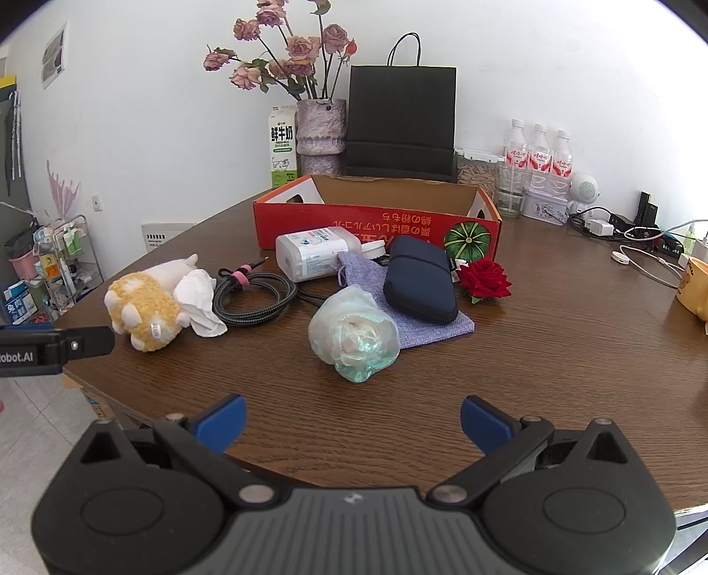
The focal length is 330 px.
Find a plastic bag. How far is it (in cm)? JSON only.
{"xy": [354, 339], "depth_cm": 21.8}
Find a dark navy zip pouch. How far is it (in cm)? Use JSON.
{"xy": [421, 279], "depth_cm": 30.3}
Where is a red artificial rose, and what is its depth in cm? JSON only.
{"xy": [485, 277], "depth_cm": 32.4}
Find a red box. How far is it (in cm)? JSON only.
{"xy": [354, 221], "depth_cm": 40.1}
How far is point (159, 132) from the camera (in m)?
0.925
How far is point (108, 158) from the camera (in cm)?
104.4
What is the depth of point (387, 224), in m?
0.392
